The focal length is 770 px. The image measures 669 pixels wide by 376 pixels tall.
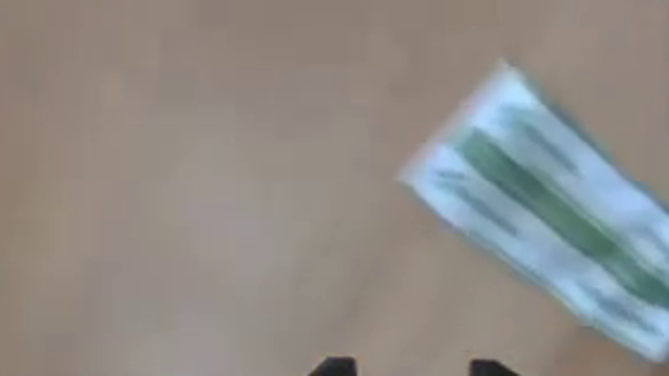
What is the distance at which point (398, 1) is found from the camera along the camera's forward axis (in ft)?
0.54

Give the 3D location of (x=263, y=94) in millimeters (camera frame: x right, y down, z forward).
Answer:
(-15, -20, 172)

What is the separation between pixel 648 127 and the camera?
0.585 ft

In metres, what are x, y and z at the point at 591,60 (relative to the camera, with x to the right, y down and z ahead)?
(0.057, -0.028, 0.171)

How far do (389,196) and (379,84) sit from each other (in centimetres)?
2.7

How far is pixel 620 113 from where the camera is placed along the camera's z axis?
177mm

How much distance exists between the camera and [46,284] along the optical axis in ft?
0.62

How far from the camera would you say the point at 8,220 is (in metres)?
0.18

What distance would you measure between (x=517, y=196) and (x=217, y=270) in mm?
75

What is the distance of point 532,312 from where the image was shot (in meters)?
0.20

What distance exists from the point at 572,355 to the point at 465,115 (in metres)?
0.08

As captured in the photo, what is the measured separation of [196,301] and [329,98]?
62 mm

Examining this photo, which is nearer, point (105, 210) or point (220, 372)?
point (105, 210)

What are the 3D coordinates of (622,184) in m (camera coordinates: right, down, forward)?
(0.069, -0.001, 0.184)

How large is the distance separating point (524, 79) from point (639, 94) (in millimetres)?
27

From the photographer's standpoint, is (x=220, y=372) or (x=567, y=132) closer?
(x=567, y=132)

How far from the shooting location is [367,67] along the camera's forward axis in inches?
6.71

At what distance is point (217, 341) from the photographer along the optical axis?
19.8cm

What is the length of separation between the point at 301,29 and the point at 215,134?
30 mm

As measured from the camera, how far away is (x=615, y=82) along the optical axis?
0.17 m

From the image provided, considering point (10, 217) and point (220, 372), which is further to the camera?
point (220, 372)
